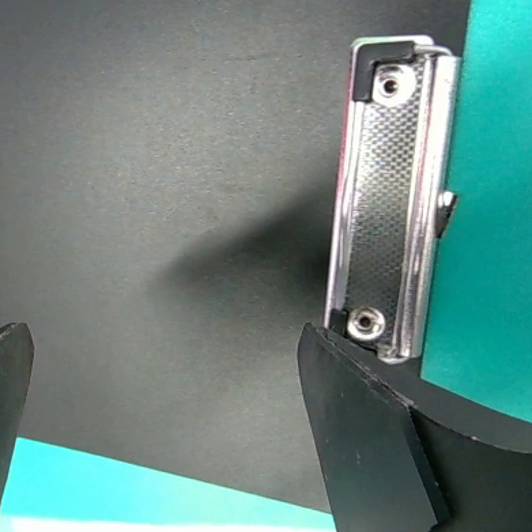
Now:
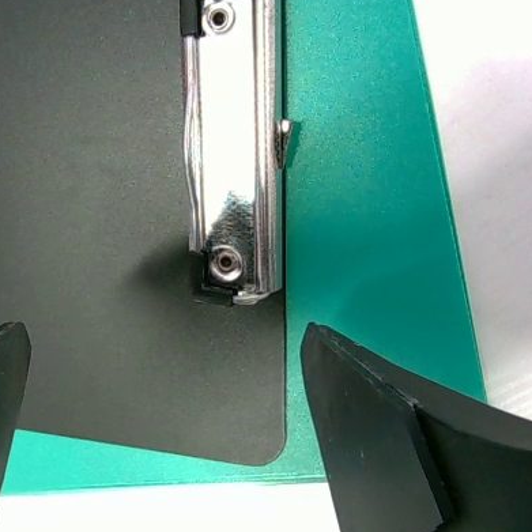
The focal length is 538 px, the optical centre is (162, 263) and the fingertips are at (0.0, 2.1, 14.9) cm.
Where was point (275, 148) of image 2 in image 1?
[436, 220]
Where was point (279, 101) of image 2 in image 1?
[444, 173]
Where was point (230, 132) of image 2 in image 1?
[390, 199]
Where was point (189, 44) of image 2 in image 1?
[358, 108]
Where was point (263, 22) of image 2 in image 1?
[441, 96]
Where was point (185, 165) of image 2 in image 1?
[333, 225]
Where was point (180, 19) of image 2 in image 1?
[352, 82]
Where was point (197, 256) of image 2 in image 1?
[339, 314]
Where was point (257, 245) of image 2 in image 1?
[403, 310]
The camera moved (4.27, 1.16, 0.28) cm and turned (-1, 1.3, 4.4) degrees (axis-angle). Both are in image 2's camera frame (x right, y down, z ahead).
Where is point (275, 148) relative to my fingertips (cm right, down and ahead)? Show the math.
Same point in image 1: (436, 220)
Lens distortion: small
Without the rotation = (436, 220) rotated by (1, -1.3, -4.4) degrees = (417, 191)
Parallax in x = 417 - 275 = 142 px
Pixels from centre = 417 - 162 = 255 px
Depth = (focal length * move right - pixels from centre * move ahead) / parallax = (538 * 4.27 - 255 * 0.28) / 142 = (2297.26 - 71.4) / 142 = 2225.86 / 142 = 15.7 cm
Right of the camera = (x - centre x) * depth / focal length = (275 - 162) * 15.7 / 538 = 3.3 cm
Down from the camera = (y - centre y) * depth / focal length = (148 - 263) * 15.7 / 538 = -3.4 cm
Offset = (right, down, depth) - fingertips = (3.3, -3.4, 15.7) - (0.0, 2.1, 14.9) = (3.3, -5.5, 0.8) cm
Is that point where the fingertips would close? no
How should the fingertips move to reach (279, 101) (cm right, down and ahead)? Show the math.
Same point in image 1: (444, 173)
Lens distortion: small
Without the rotation = (444, 173) rotated by (1, -1.3, -4.4) degrees = (422, 144)
Parallax in x = 422 - 279 = 143 px
Pixels from centre = 422 - 162 = 260 px
Depth = (focal length * move right - pixels from centre * move ahead) / parallax = (538 * 4.27 - 260 * 0.28) / 143 = (2297.26 - 72.8) / 143 = 2224.46 / 143 = 15.6 cm
Right of the camera = (x - centre x) * depth / focal length = (279 - 162) * 15.6 / 538 = 3.4 cm
Down from the camera = (y - centre y) * depth / focal length = (101 - 263) * 15.6 / 538 = -4.7 cm
Offset = (right, down, depth) - fingertips = (3.4, -4.7, 15.6) - (0.0, 2.1, 14.9) = (3.4, -6.8, 0.7) cm
Is that point where the fingertips would close? no
